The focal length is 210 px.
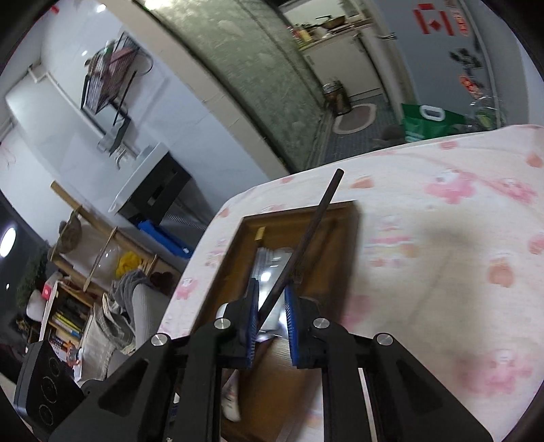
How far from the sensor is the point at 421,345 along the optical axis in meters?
0.114

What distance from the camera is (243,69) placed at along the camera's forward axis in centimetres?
85.4

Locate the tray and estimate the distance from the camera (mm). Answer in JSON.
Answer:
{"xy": [235, 245], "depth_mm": 302}

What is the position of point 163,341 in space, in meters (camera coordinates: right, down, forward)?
(-0.041, 0.043, 0.064)

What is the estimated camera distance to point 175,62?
0.517m

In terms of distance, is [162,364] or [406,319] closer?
[162,364]

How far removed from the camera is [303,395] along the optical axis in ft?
0.400

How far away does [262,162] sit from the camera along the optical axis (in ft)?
2.773

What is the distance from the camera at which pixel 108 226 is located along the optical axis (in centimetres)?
112.3

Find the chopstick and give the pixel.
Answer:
(306,245)

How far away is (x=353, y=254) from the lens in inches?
7.99

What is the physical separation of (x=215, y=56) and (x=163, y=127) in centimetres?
42.3

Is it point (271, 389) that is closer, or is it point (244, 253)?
point (271, 389)

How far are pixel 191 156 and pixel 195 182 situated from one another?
0.198 meters

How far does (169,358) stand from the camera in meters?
0.060

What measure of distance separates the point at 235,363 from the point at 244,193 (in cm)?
39.0

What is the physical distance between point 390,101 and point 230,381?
170.0 cm

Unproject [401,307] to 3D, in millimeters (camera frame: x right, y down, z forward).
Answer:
(112, 67, 144)

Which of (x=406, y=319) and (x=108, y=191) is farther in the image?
(x=108, y=191)
